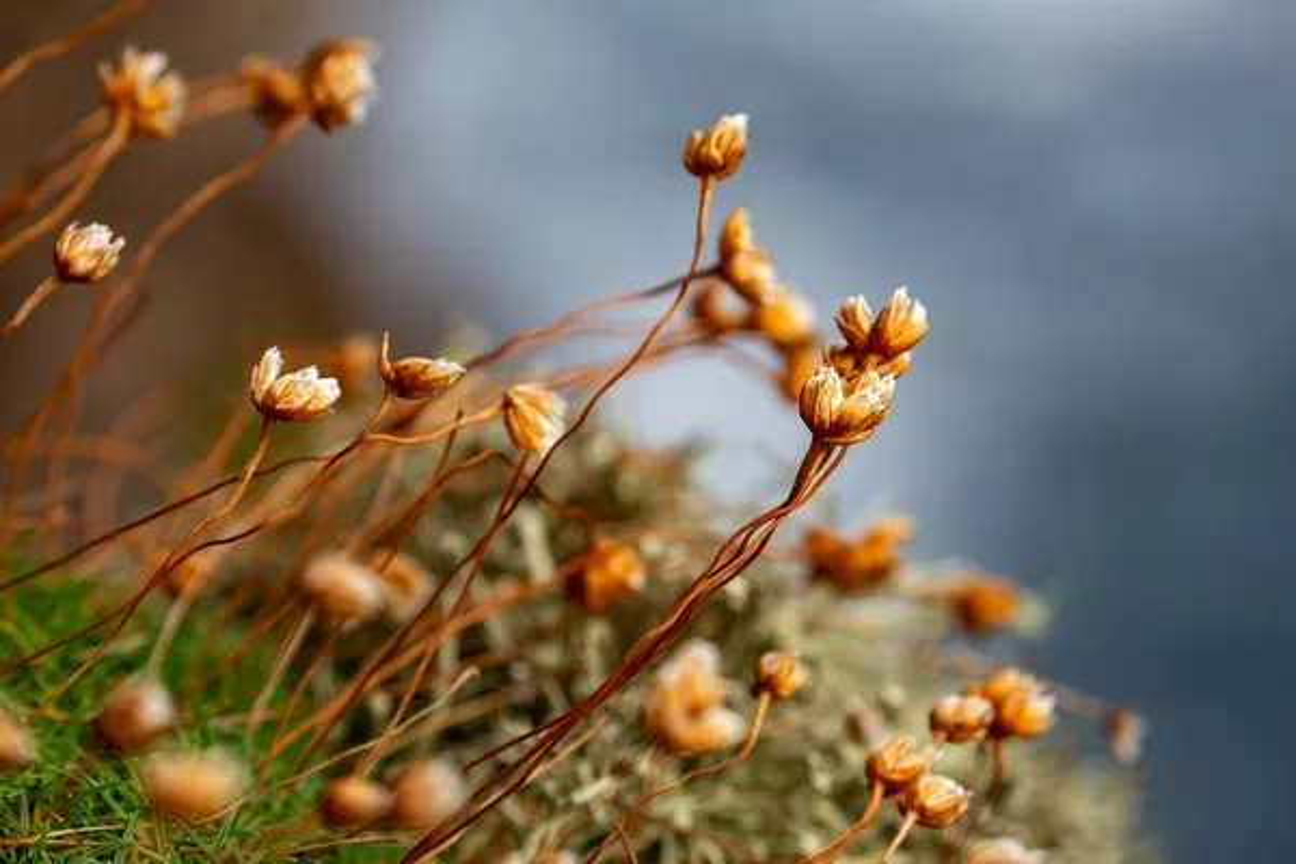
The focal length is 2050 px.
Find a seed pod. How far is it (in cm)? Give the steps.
Pixel: (191, 783)
Edges: (143, 783), (245, 783)
Size in the image = 245 - 143 = 102 px
Actual size ≈ 1.4 cm
Depth = focal length · actual size / size in the image = 2050 · 1.4 / 102 = 28.1 cm
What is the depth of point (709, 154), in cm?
36.7
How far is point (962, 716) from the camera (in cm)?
36.2
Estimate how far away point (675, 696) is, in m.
0.371
